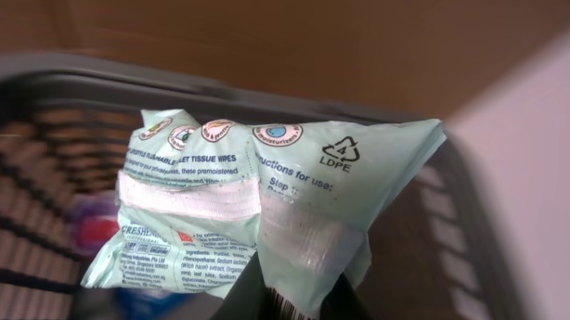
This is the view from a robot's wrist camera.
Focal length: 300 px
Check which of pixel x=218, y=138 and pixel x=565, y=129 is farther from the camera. That would be pixel x=565, y=129.
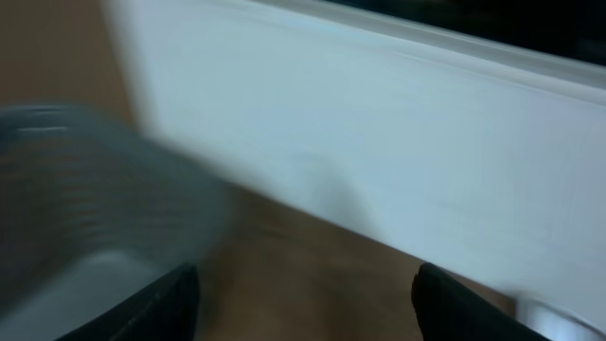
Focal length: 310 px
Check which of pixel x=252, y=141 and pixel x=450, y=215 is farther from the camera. That would be pixel x=252, y=141.
